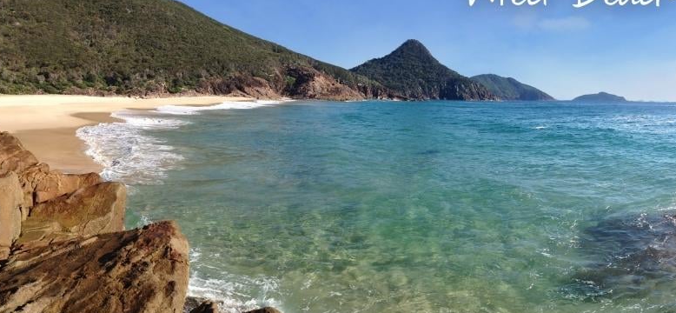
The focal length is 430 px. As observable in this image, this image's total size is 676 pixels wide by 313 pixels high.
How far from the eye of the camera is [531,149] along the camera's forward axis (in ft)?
82.3

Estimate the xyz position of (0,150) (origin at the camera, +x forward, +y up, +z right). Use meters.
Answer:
(8.94, 0.12, -7.16)

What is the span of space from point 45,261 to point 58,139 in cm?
1829

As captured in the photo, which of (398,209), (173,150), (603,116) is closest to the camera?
(398,209)

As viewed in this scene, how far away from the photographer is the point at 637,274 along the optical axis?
26.6 ft

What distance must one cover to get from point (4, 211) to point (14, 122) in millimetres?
24739

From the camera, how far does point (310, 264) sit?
27.3ft

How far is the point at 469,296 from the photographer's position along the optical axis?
7.23 m

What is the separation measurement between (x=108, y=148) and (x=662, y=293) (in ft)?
66.7

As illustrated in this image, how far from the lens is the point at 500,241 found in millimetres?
9751

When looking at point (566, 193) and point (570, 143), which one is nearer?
point (566, 193)

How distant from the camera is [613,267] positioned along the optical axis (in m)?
8.43

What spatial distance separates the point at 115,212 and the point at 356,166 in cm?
1139

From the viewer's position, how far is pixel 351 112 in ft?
228

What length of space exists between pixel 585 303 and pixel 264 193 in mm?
8809

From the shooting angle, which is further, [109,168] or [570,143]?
[570,143]

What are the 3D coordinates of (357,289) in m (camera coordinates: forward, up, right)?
(7.40, -2.27, 0.33)

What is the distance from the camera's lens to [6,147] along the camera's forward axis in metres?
9.17

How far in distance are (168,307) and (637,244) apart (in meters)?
9.75

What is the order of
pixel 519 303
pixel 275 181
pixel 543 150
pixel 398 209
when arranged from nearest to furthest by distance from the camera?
pixel 519 303 < pixel 398 209 < pixel 275 181 < pixel 543 150

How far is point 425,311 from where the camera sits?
22.1ft

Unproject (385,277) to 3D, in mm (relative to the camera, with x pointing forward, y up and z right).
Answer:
(7867, -2203, 857)

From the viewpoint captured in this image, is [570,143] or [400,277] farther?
[570,143]
